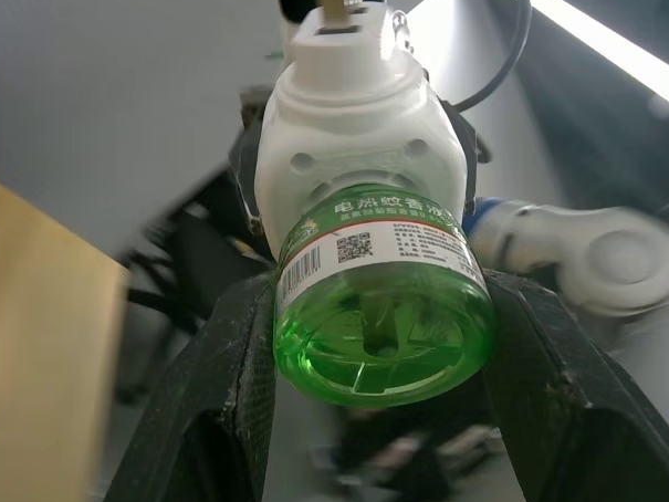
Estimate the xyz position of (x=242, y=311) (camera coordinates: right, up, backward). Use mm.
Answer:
(-17, -11, -80)

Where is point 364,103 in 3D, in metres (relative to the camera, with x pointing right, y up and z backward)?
(0.007, 0.034, -0.100)

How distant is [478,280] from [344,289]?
0.026 meters

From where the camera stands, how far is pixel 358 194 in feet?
0.300

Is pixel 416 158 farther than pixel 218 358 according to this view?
Yes

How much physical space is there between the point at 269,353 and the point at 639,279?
0.255 metres

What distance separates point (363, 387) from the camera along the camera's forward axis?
92 mm

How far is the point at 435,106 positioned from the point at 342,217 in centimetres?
4.2

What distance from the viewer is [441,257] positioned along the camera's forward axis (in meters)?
0.079

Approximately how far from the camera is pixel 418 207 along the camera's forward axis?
0.288 ft

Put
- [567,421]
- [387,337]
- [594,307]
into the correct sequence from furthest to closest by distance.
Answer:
[594,307] > [387,337] > [567,421]

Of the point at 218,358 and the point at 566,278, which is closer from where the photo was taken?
the point at 218,358

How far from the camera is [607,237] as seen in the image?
0.269 m

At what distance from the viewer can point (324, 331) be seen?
8.0 centimetres

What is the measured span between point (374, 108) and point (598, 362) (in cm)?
6.7

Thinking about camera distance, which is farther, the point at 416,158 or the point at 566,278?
the point at 566,278

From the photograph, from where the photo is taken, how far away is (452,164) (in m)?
0.105

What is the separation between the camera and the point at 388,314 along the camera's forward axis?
0.079m

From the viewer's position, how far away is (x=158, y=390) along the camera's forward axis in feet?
0.214

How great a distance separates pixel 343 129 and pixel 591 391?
7.2 centimetres

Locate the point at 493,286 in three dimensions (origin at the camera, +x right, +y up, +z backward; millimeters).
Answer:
(30, -7, -84)

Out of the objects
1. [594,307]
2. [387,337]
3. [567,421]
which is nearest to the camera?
[567,421]
